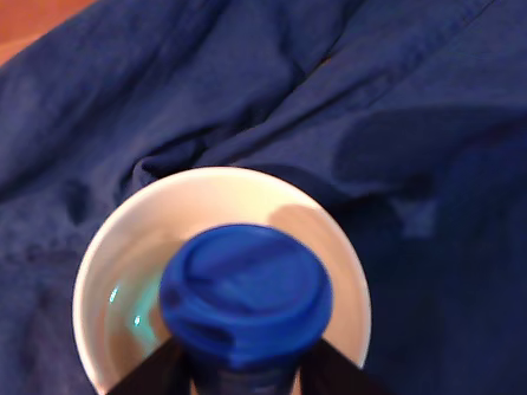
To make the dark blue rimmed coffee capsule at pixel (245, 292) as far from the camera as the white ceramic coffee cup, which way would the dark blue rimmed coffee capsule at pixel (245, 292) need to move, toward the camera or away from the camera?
away from the camera
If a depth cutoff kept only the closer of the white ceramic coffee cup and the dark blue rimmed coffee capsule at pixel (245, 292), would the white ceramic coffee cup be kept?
no
